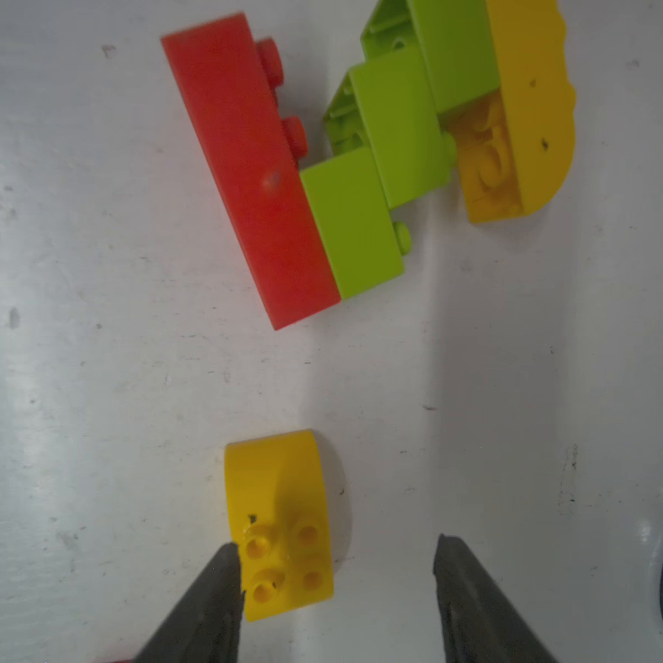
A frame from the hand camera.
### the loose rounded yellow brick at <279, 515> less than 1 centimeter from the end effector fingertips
no

